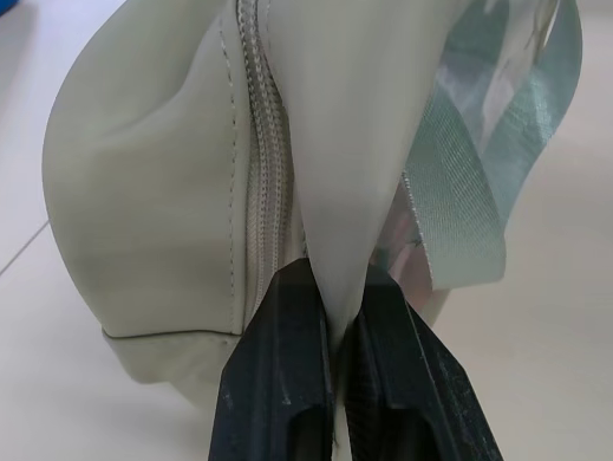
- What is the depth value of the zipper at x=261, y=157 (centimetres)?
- 9.6 centimetres
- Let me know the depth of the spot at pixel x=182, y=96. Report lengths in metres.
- 0.098 metres
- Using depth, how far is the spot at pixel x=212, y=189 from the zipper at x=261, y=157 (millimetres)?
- 14 millimetres
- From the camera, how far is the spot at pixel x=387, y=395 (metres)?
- 0.062 metres
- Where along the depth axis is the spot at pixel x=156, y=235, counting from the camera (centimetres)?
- 10.7 centimetres
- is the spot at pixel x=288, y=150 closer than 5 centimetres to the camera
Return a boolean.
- false
